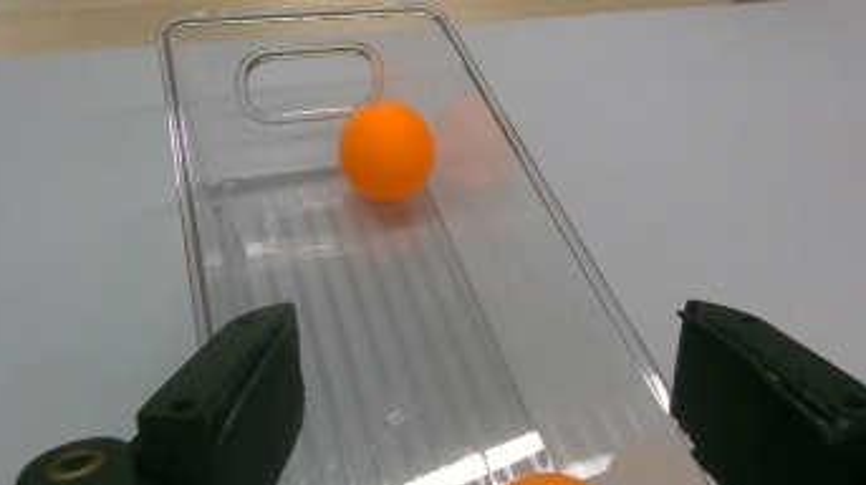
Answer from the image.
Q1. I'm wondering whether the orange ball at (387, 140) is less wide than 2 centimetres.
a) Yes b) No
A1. b

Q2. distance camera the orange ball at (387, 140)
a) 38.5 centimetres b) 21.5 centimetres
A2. b

